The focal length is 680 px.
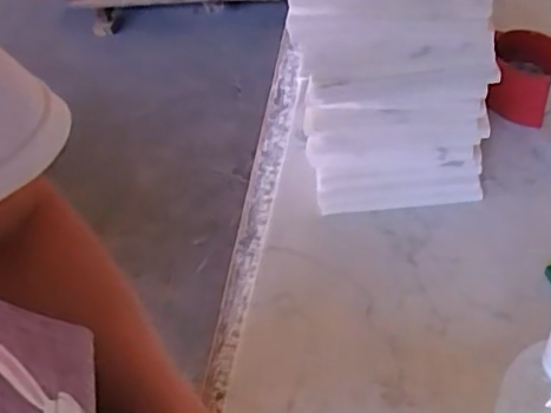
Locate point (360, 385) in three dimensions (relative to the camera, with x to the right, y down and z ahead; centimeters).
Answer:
(6.9, 13.9, 52.3)

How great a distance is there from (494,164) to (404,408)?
0.266m

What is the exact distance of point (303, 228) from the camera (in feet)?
2.073

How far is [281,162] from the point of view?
0.712m

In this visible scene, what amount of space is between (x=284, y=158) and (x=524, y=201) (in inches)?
9.79

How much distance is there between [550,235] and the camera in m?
0.581

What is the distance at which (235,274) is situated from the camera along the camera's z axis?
2.062ft

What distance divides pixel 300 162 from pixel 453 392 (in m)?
0.297

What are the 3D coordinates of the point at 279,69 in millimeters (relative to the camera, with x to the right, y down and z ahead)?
(10, -167, 830)

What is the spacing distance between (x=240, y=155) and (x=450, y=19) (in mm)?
1426

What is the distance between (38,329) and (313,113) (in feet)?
1.175

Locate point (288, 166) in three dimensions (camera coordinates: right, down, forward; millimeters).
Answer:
(18, -41, 704)

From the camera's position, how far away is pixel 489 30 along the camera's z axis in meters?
0.489

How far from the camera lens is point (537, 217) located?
599 millimetres

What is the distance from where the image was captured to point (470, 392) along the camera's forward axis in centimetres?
49.3

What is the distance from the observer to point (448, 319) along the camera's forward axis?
21.32 inches

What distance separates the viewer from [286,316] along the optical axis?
0.575 metres
